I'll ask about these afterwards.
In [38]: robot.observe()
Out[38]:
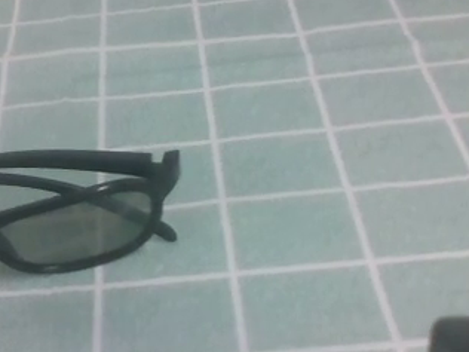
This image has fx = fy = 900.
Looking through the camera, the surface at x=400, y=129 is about 384 mm away.
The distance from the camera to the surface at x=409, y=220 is 340 mm.
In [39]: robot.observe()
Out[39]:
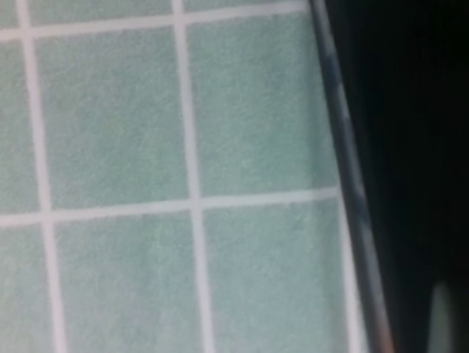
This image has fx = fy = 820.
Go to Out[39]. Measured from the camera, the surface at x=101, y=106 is 220 mm away.
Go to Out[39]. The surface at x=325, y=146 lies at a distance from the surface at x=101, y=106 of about 60 mm.
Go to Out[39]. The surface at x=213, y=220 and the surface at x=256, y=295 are 23 mm apart.
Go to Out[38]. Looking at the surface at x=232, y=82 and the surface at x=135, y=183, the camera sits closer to the surface at x=135, y=183.
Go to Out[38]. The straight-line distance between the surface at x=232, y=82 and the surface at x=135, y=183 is 83 mm.
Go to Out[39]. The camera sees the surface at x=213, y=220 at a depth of 220 mm.
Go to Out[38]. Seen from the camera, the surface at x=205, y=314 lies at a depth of 306 mm.
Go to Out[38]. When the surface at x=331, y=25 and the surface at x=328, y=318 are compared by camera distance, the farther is the surface at x=331, y=25.
